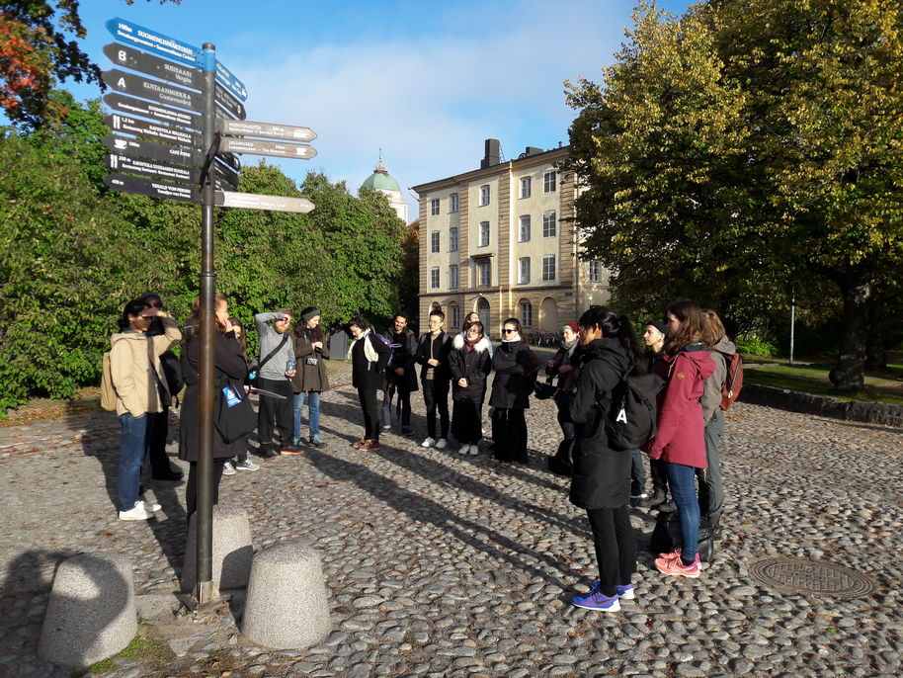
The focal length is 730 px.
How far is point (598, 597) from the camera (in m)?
4.011
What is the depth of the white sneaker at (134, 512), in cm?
584.0
